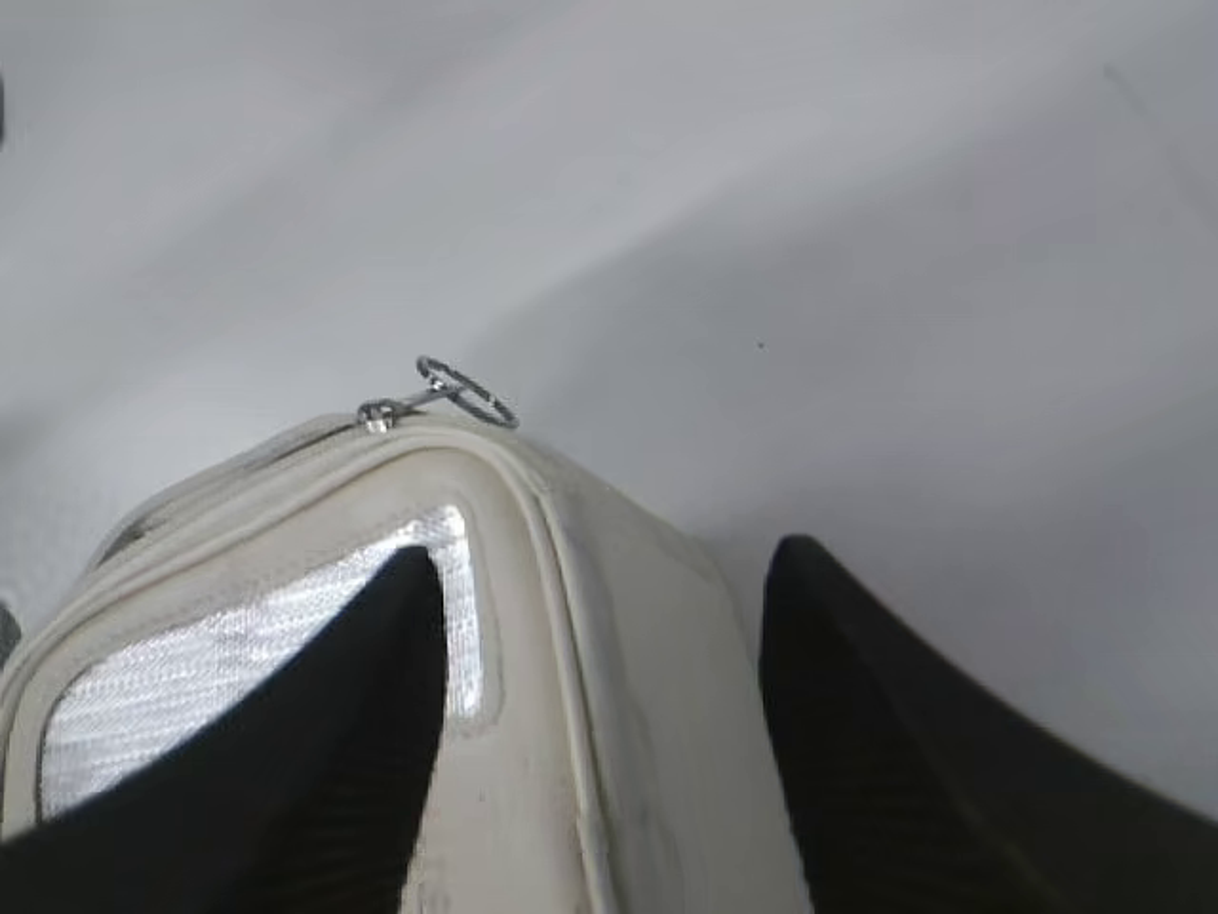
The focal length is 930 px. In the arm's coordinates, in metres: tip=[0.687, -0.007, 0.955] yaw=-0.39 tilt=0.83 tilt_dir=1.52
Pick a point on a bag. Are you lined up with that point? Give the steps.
Bag: at (210, 576)
Spot straight below the gripper: (785, 686)
Error right in the picture: about -0.101 m
Error up in the picture: about 0.020 m
Picture right, in the arm's axes = (cos(yaw), sin(yaw)) = (cos(-0.39), sin(-0.39)) = (0.925, -0.380)
Picture up, in the arm's axes = (-sin(yaw), cos(yaw)) = (0.380, 0.925)
Move = error right * picture right + error up * picture up = -0.101 * (0.925, -0.380) + 0.020 * (0.380, 0.925) = (-0.086, 0.057) m
New position = tip + move = (0.687, -0.007) + (-0.086, 0.057) = (0.601, 0.050) m
Distance to move = sqrt((-0.086)^2 + 0.057^2) = 0.103 m
Lined up (within 0.02 m)? 0.103 >= 0.02, so no
